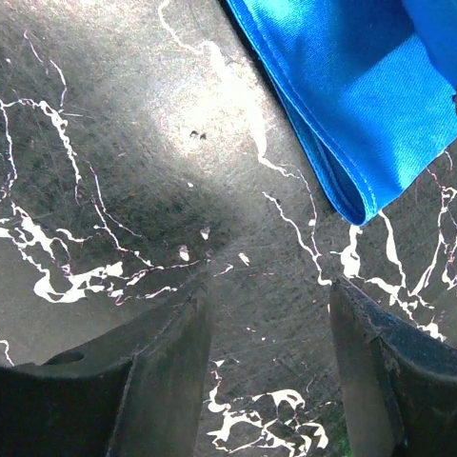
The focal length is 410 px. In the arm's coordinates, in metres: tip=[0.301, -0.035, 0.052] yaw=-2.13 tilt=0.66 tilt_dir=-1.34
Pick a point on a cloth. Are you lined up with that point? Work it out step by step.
Cloth: at (367, 59)
Where the gripper would land, going straight down: (229, 241)
Offset right in the picture ≈ 0.061 m
Offset up in the picture ≈ 0.074 m
Picture right, in the arm's axes = (cos(yaw), sin(yaw)) = (cos(-2.13), sin(-2.13)) = (-0.531, -0.848)
Picture up, in the arm's axes = (-sin(yaw), cos(yaw)) = (0.848, -0.531)
Move = offset right × picture right + offset up × picture up = 0.061 × (-0.531, -0.848) + 0.074 × (0.848, -0.531) = (0.030, -0.091) m
New position = tip + move = (0.301, -0.035) + (0.030, -0.091) = (0.331, -0.126) m
Length of the move = √(0.030² + (-0.091)²) = 0.096 m
Lined up (within 0.02 m)? 0.096 ≥ 0.02, so no
